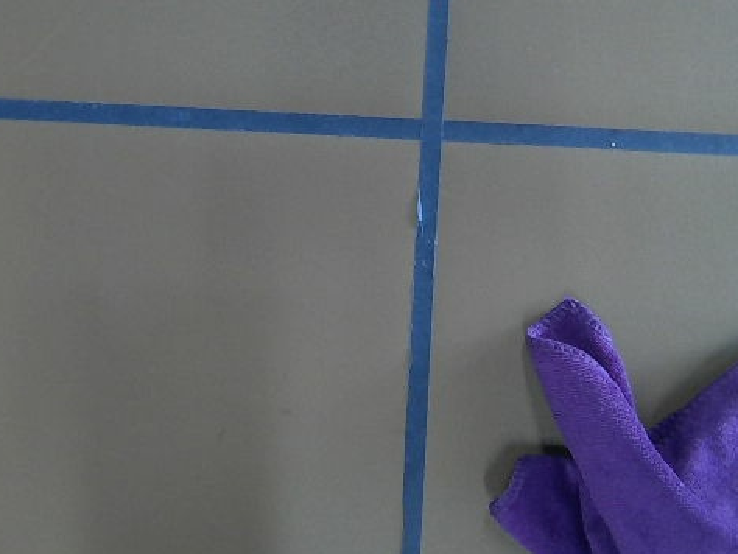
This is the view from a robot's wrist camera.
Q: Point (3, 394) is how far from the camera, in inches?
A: Its depth is about 13.2 in.
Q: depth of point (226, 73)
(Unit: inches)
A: I'd estimate 13.7 in.
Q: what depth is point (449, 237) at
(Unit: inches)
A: Roughly 13.7 in from the viewpoint.
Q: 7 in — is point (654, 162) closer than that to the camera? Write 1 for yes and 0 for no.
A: 0
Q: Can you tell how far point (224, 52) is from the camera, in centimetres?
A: The camera is 34.8 cm from point (224, 52).
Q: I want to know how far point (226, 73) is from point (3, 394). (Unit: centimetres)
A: My estimate is 18.6 cm.
